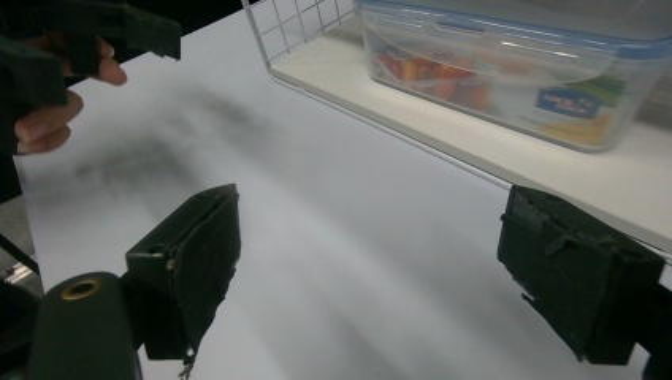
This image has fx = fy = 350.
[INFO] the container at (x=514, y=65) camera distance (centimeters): 19
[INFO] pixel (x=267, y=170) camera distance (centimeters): 26
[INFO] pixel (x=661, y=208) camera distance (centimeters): 17
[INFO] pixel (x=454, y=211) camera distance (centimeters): 21
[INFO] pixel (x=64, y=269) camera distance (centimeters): 23
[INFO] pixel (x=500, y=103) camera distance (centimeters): 22
